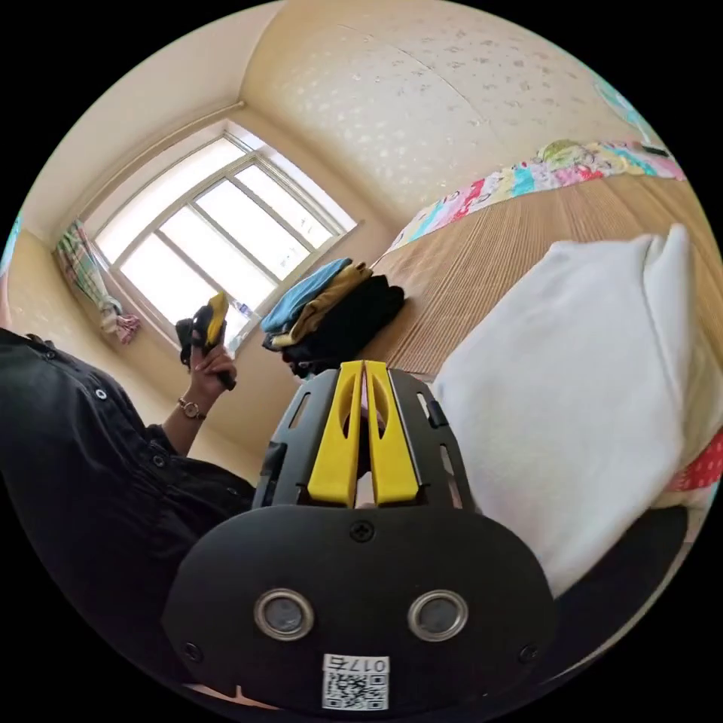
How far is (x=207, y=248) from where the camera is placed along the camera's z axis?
135.3 centimetres

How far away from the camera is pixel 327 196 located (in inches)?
62.44

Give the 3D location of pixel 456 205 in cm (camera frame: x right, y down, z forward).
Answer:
(54.4, -95.8, 94.7)

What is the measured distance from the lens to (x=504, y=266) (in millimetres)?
374

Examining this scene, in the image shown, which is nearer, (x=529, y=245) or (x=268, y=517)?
(x=268, y=517)

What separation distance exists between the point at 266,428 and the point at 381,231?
2.098m

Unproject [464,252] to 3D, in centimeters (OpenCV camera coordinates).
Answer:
(30.3, -35.1, 54.0)

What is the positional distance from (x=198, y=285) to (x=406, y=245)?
5.359ft

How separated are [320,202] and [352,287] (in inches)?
72.46

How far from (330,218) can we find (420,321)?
6.363 ft

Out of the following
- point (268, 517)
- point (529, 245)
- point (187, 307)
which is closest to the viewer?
point (268, 517)

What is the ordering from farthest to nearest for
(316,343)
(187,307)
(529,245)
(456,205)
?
(187,307) → (456,205) → (316,343) → (529,245)

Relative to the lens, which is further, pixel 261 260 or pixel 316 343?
pixel 261 260

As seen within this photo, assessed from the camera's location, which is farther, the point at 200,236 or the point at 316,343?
the point at 200,236

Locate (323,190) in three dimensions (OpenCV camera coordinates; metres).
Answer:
(-0.376, -1.685, 1.555)

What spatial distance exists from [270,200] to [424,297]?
6.757 ft

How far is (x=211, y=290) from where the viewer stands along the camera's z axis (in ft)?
4.662

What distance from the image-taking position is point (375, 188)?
1548 mm

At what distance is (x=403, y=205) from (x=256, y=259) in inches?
54.81

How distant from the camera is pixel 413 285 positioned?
64.4 cm

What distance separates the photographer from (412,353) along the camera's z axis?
0.431m

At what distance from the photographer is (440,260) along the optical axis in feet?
2.024

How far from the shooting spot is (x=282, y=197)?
5.269ft
